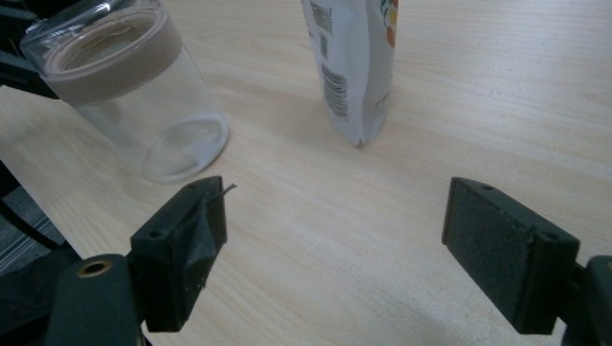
Q: What's the distance from my viewpoint to the white pouch?
A: approx. 17.7 cm
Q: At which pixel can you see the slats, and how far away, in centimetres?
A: no slats in view
Q: Checking: how far is the spot at pixel column 492, row 323 from the spot at pixel column 176, row 255?
A: approx. 13.3 cm
